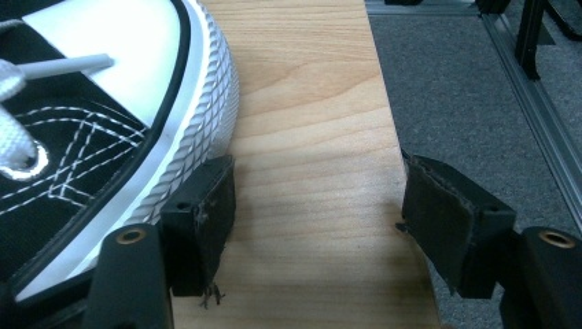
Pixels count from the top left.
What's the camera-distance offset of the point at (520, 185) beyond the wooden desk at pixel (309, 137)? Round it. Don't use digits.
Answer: Sixty-two centimetres.
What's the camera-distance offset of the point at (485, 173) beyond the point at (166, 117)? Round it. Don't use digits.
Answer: Sixty-eight centimetres.
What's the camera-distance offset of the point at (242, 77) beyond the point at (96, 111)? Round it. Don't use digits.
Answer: Six centimetres.
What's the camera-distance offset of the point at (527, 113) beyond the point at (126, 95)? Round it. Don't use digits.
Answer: Seventy-seven centimetres.
